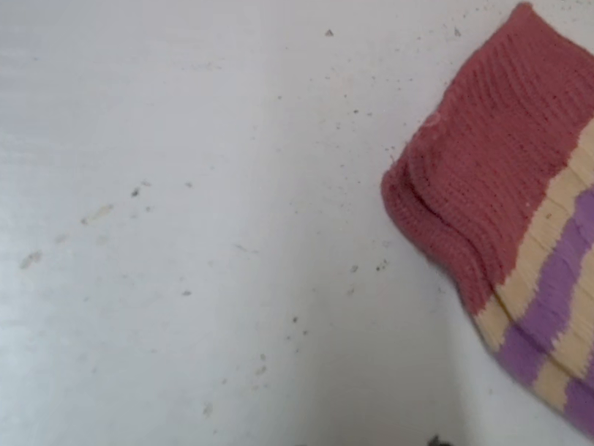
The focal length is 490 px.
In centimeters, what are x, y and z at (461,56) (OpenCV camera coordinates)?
(5.2, -4.8, 14.5)

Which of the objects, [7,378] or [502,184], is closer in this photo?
[7,378]

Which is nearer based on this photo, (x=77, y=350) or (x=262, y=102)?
(x=77, y=350)

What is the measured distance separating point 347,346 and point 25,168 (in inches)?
3.00

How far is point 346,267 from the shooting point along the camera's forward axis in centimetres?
11.8

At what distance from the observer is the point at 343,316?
0.375 feet

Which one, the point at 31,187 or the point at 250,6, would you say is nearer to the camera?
the point at 31,187

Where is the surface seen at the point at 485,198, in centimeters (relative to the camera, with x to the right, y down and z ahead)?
(5.0, -0.6, 12.2)

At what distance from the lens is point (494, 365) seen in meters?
0.12

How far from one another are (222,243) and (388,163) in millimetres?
47

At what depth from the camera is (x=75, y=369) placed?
102 millimetres

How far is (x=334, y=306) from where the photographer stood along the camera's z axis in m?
0.12

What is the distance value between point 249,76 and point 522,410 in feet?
0.34

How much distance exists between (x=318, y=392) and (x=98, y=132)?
2.83 inches

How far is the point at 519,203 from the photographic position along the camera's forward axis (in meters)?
0.12

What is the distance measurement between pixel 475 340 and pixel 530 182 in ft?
0.14

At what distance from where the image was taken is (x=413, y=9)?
14.5cm

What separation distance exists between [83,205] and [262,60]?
2.11 inches

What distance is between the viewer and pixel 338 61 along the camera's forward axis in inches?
5.24

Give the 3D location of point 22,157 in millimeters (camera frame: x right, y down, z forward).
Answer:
(-55, -13, 111)

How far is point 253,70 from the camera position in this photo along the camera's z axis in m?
0.13
